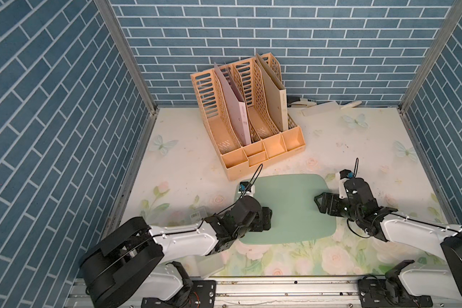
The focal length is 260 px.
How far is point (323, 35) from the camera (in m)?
0.994
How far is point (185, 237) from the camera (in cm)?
53.4
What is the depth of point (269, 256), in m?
0.823
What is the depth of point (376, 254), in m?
0.828
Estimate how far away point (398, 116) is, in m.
1.217
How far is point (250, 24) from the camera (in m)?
0.962
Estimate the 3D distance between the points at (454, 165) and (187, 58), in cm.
108.4
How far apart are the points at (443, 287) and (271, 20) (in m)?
0.889
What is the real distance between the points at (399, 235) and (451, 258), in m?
0.146
